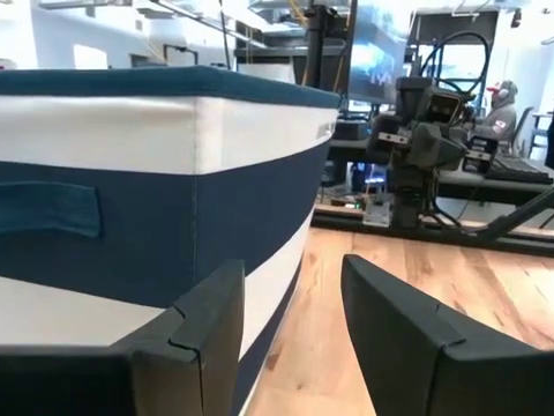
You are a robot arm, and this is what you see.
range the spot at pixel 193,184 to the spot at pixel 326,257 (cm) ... 52.3
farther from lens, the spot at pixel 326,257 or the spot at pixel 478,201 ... spot at pixel 478,201
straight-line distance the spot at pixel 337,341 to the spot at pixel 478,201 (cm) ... 90.9
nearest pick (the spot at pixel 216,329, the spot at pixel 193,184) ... spot at pixel 216,329
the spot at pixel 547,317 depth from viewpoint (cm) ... 50.2
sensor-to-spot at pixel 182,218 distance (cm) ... 15.7
